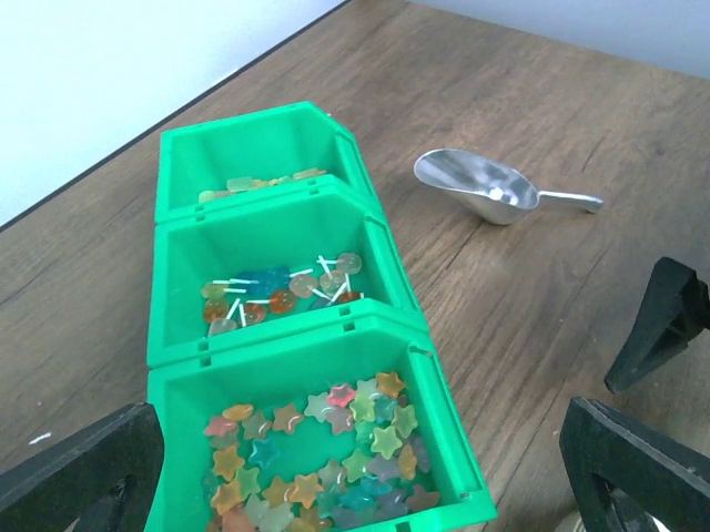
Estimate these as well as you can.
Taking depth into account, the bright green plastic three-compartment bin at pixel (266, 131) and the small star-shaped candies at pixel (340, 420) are 275 millimetres apart.
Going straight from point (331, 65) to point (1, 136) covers 390 millimetres.
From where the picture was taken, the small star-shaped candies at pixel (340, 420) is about 306 millimetres away.
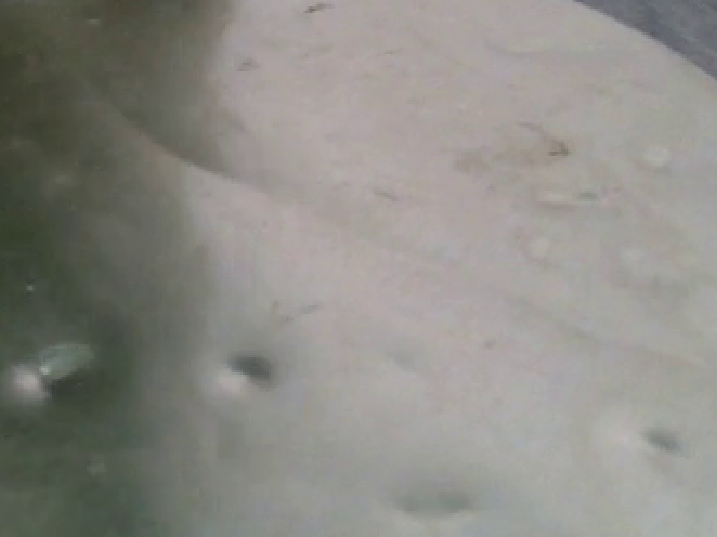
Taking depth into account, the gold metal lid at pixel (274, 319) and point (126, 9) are 42 millimetres apart.
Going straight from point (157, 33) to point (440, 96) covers 28 millimetres.
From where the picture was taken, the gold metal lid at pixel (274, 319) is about 56 millimetres away.
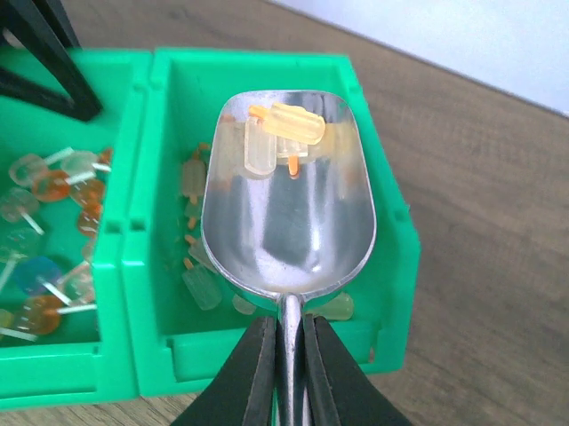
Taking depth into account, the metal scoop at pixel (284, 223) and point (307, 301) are 30 millimetres apart.
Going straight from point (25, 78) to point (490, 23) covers 390 millimetres.
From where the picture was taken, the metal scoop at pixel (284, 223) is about 118 millimetres away.
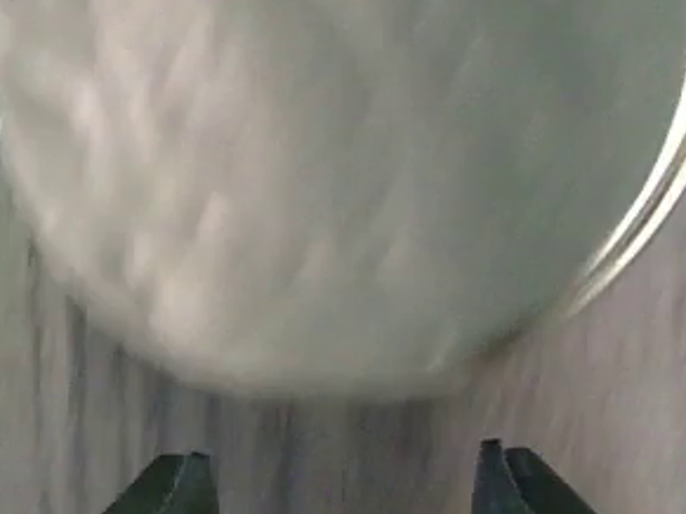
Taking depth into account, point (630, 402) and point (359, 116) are 79 millimetres apart.
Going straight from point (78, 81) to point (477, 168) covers 46 millimetres.
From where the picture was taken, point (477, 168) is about 87 millimetres away.
